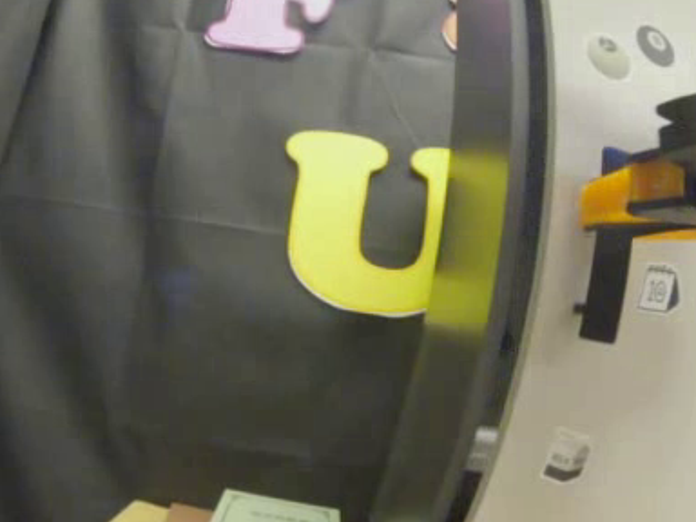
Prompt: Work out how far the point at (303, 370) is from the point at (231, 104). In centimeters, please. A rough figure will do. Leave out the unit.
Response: 54

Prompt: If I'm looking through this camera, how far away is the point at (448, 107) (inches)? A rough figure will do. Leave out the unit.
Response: 40

